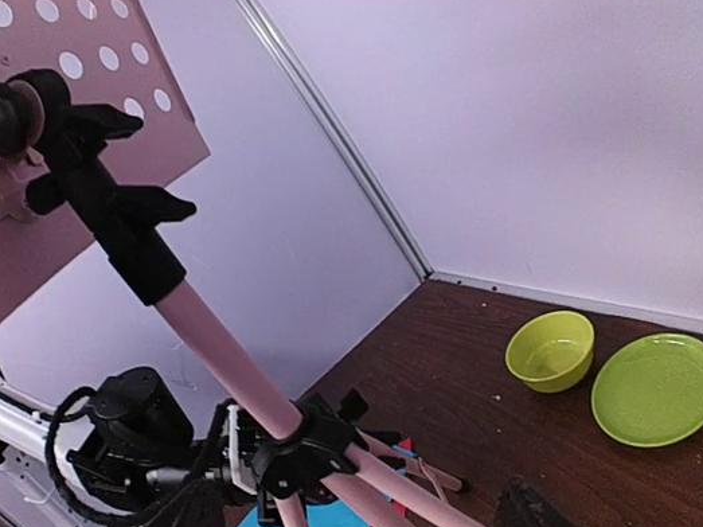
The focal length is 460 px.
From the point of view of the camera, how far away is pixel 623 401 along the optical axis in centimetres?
42.5

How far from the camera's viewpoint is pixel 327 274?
2.926 feet

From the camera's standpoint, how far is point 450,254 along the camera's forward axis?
0.86m

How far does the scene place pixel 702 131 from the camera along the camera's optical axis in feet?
1.08

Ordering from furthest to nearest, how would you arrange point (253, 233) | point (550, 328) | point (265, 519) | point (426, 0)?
point (253, 233)
point (550, 328)
point (426, 0)
point (265, 519)

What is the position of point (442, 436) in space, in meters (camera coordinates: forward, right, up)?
(0.556, 0.119, -0.224)

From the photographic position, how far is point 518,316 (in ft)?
2.19

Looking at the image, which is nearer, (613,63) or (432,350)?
(613,63)

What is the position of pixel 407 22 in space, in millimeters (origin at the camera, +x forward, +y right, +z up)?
(550, 76, 323)

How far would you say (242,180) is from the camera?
0.80 m

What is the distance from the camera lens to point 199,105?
2.472 ft

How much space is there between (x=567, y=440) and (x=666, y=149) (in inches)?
12.80

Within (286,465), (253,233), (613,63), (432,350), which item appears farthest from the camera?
(253,233)

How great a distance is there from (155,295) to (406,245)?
79.1 centimetres

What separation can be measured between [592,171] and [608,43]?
16.1 cm

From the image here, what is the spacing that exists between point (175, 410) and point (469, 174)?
530mm

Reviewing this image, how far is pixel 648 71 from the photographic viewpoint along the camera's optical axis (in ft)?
1.12

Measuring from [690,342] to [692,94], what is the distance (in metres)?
0.27

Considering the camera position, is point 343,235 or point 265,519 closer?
point 265,519

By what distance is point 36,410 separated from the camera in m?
0.36

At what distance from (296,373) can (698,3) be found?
2.796 feet

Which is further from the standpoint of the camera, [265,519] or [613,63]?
[613,63]

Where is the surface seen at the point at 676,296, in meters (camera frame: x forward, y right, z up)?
(0.463, 0.401, -0.041)
